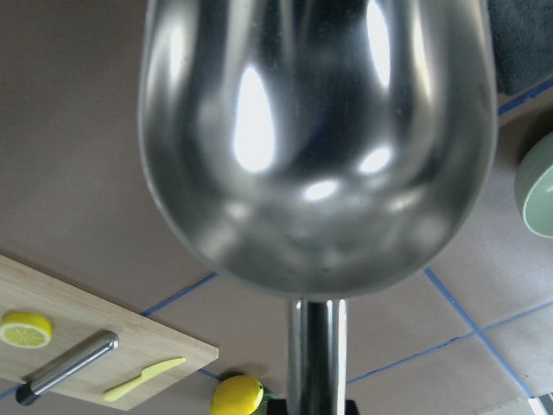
[INFO] the point at (x=79, y=169) camera range (centimetres): 37
[INFO] depth diff the point at (x=478, y=346) - the point at (x=510, y=21) (centimetres): 40
[INFO] the point at (x=110, y=320) depth (from camera) (centimetres): 51
